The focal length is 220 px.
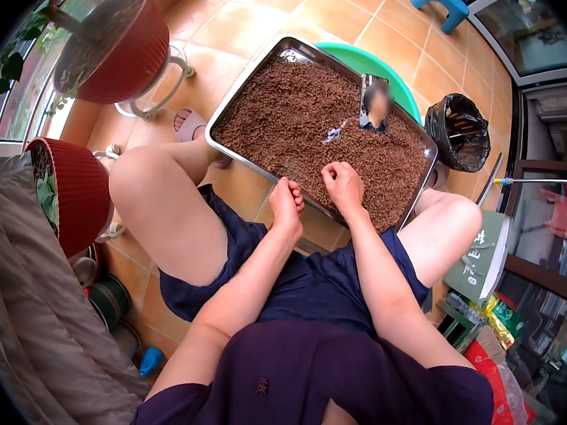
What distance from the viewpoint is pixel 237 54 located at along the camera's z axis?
2.174 feet

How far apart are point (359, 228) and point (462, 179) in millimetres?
860

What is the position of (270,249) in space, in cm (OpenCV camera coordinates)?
(-2.2, 6.4, 37.2)

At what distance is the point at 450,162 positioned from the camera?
530 mm

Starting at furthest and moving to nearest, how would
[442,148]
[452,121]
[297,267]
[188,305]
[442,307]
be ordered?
[442,307]
[452,121]
[442,148]
[297,267]
[188,305]

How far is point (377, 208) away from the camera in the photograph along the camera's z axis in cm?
56.2

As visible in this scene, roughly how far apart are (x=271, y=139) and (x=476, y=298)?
102.7 centimetres

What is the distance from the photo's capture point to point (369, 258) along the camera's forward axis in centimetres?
39.3

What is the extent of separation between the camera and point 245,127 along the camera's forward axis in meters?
0.503

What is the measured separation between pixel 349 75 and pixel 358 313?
23.78 inches

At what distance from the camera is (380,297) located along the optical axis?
34.1 centimetres

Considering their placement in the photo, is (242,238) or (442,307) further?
(442,307)

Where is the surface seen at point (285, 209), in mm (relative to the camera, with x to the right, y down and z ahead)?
(3, -5, 394)

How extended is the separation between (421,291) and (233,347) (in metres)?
0.367

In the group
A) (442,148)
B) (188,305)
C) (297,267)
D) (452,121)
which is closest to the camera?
(188,305)

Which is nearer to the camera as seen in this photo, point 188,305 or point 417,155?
point 188,305

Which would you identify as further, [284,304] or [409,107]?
[409,107]

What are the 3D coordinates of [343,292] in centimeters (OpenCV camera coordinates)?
(12.0, 16.0, 40.5)

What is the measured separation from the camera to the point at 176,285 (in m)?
0.316

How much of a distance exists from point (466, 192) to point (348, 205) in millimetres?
869

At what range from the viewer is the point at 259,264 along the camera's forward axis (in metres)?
0.361

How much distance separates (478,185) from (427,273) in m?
0.938

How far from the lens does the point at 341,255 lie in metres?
0.443
